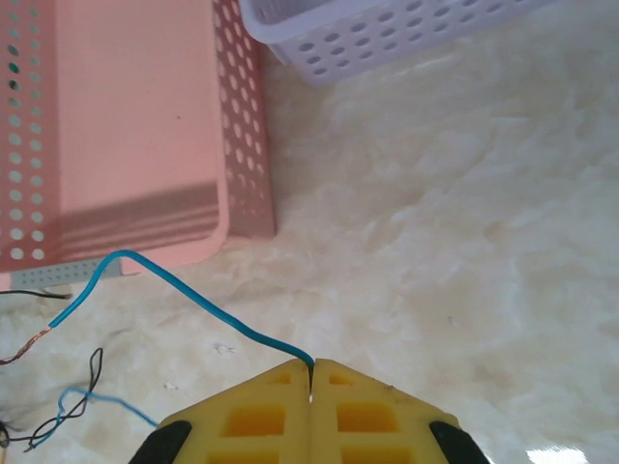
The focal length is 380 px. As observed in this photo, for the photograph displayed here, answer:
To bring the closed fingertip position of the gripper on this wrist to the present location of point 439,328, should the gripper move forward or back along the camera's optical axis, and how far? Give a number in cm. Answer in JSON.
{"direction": "forward", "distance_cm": 13.2}

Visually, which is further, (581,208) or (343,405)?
(581,208)

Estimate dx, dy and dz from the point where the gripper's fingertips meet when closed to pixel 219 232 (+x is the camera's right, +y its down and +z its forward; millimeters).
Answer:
(-44, -37, 87)

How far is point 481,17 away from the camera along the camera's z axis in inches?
8.67

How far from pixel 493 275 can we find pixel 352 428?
177 millimetres

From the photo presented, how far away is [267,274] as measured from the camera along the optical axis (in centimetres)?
26.0

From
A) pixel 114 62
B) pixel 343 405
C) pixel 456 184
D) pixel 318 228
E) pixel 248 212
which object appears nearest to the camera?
pixel 343 405

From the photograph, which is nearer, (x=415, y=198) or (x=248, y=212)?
(x=248, y=212)

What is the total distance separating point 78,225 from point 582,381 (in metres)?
0.36

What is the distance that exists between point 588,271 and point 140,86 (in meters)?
0.34

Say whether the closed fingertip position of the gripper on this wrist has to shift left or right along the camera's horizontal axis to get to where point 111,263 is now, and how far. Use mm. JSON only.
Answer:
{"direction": "left", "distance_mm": 104}

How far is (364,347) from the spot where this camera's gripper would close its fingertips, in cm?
15.1

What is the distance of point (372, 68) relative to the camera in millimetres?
250

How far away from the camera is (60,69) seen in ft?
1.09

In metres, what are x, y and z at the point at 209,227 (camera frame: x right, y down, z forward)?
(-0.072, -0.006, 0.274)

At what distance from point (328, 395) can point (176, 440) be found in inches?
1.09

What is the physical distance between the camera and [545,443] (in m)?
0.20

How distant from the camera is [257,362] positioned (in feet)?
0.84

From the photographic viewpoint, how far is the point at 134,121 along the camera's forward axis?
11.90 inches

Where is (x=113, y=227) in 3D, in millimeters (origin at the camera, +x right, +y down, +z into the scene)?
(-155, -7, 299)

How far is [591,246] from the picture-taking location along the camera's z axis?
20.6 centimetres

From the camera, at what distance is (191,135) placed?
285mm

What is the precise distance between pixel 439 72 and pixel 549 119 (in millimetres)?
71

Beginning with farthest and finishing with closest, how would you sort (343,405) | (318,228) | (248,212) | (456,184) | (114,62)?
(114,62) > (318,228) > (456,184) > (248,212) > (343,405)

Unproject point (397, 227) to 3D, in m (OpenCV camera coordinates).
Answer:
(0.055, -0.005, 0.238)

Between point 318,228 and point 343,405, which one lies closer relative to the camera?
point 343,405

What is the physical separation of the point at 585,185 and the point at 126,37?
0.35m
